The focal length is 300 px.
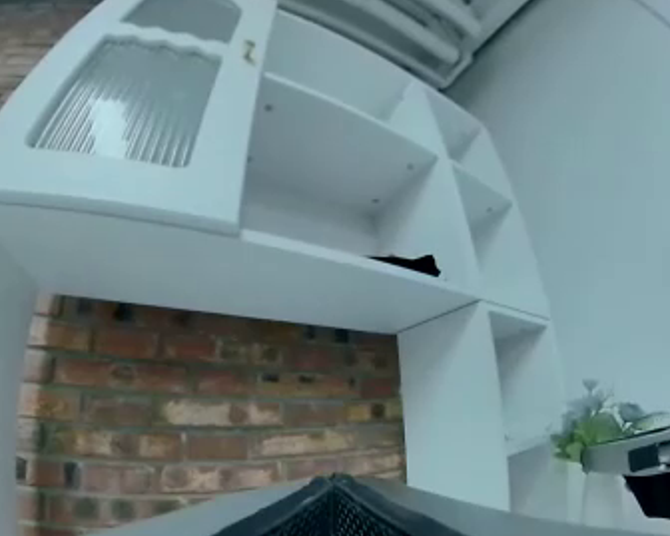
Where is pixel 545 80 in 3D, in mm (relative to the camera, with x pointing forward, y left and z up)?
(1029, -836, 789)

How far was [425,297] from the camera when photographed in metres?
0.469

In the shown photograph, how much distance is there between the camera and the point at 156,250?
306 mm

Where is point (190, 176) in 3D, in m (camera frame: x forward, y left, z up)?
(0.286, 0.143, 0.096)

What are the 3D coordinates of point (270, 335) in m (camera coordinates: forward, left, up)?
(0.586, 0.131, -0.135)

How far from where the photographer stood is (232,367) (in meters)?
0.522

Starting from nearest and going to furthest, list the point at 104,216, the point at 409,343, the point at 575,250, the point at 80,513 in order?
the point at 104,216, the point at 80,513, the point at 409,343, the point at 575,250

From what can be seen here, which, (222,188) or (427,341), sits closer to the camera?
(222,188)

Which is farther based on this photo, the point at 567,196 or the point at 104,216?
the point at 567,196

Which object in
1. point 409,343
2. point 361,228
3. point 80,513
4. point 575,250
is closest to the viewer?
point 80,513

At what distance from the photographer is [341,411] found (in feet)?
1.928

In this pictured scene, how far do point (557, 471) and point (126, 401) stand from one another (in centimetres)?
86.1

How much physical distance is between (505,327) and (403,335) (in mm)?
219

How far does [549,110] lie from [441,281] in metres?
1.082

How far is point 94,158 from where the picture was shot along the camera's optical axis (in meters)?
0.246

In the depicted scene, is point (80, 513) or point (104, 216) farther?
point (80, 513)

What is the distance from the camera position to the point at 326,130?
1.828 ft

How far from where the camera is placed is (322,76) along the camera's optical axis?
2.433 ft

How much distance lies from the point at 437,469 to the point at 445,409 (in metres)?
0.115

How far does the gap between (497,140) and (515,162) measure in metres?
0.158

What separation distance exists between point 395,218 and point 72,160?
2.029ft

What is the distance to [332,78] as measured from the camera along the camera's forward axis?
2.461 ft

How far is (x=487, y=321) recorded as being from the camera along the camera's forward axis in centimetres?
47.3
